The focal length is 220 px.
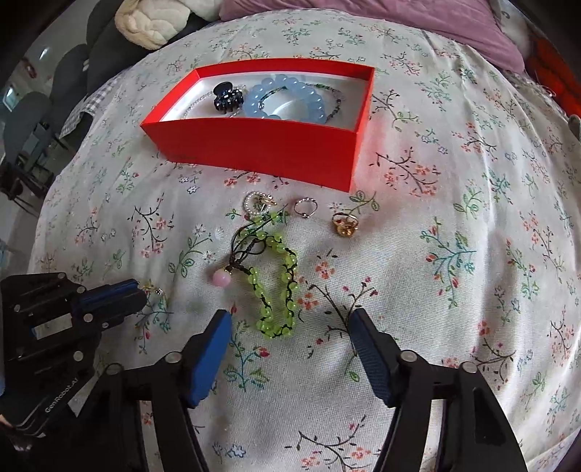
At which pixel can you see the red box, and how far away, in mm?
(261, 145), 131 mm

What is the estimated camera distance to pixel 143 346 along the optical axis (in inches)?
5.10

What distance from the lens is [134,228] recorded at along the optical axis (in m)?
0.163

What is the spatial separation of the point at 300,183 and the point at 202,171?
0.087m

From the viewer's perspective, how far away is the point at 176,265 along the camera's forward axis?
0.486 feet

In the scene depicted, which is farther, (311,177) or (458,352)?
(311,177)

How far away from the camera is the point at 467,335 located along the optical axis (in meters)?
0.102

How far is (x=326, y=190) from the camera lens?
15.3 centimetres

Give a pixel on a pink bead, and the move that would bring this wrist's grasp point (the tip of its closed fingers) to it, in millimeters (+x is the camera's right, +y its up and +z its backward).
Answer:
(222, 278), offset (-44, 22, -6)

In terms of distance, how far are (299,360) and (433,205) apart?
0.438 ft

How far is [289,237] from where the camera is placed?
14.0 cm

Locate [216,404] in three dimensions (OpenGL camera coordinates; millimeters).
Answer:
(-45, -90, -108)

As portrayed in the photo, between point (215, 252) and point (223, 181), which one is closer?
point (215, 252)

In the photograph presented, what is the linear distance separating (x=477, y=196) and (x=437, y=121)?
0.090 m

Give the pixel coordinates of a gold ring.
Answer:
[345,224]

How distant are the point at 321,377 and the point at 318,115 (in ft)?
0.520

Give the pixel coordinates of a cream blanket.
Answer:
(152, 21)

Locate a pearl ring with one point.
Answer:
(259, 203)

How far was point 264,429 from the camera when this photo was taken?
3.84 inches

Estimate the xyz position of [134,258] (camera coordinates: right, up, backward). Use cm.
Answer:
(-13.2, -0.2, -15.5)

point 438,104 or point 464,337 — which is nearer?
point 464,337

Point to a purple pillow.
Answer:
(393,7)

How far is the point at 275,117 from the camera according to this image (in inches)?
4.99
